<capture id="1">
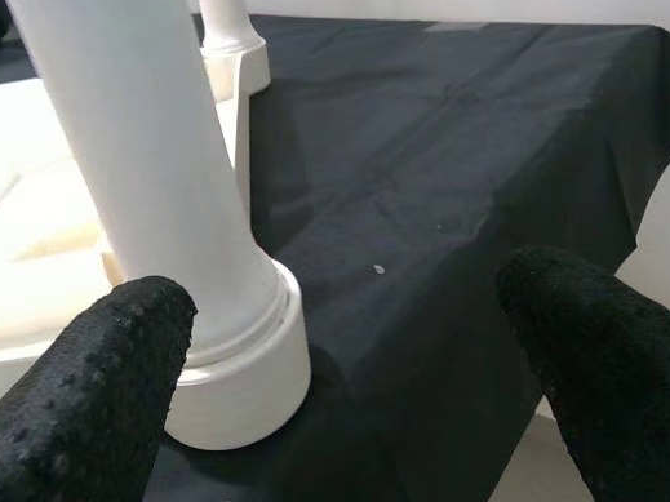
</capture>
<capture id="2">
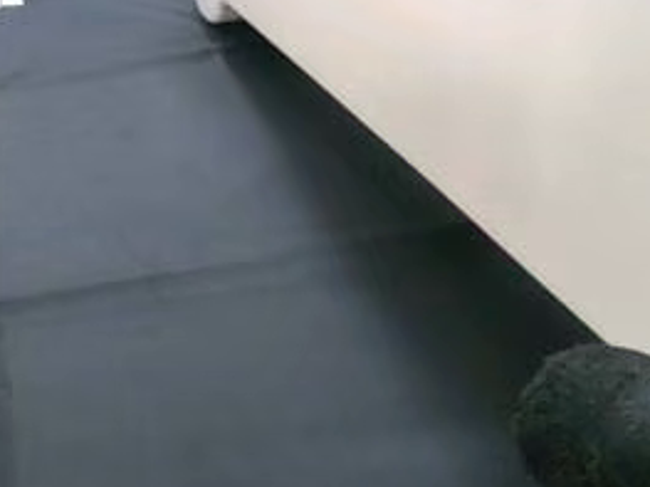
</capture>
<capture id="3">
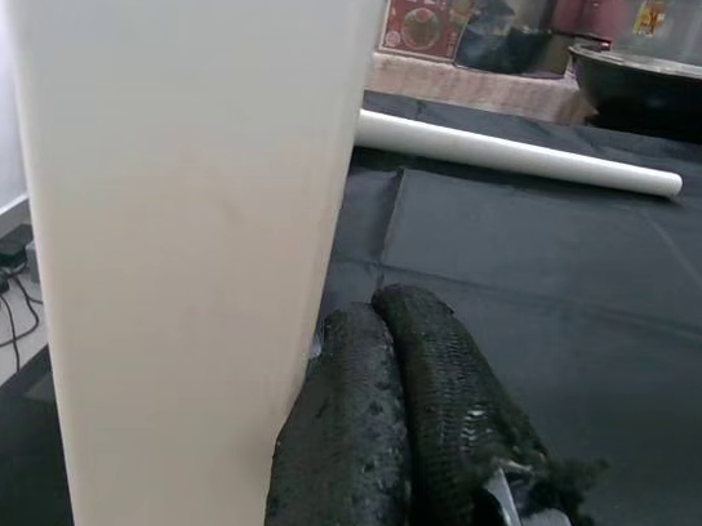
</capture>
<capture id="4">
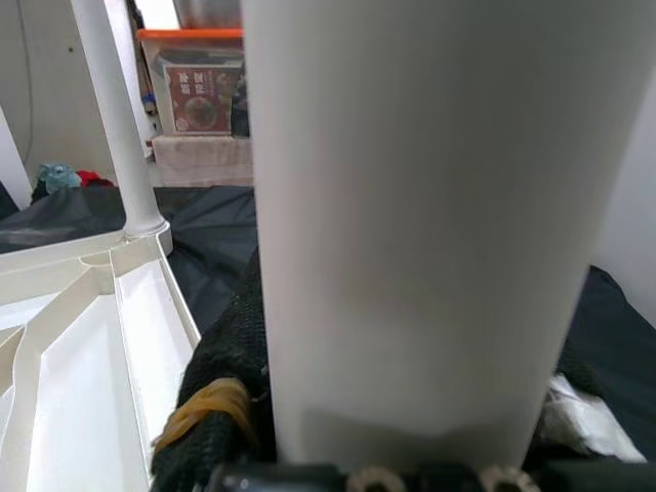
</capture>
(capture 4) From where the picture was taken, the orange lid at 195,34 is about 1.023 m away.
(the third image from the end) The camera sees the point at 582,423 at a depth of 0.093 m.
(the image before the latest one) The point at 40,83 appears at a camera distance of 0.072 m.
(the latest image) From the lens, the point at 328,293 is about 0.065 m away.
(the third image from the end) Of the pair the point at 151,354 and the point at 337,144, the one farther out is the point at 337,144.
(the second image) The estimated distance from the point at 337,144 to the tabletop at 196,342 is 0.137 m.
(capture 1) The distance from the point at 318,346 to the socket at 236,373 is 0.048 m.
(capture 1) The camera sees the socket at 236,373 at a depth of 0.157 m.
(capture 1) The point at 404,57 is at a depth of 0.482 m.
